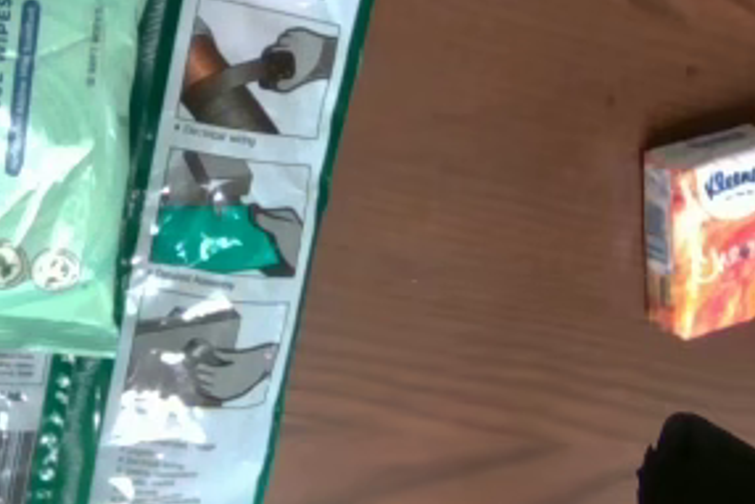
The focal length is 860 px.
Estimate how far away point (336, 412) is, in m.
0.325
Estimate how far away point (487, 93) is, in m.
0.312
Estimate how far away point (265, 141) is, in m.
0.273
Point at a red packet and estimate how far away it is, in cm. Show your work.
Pixel: (719, 175)
Opposite edges: (719, 133), (719, 328)
Apparent size = 328 − 133 = 195 px
Real size ≈ 7.9 cm
Depth = focal length × real size ÷ apparent size = 860 × 7.9 ÷ 195 = 34.8 cm
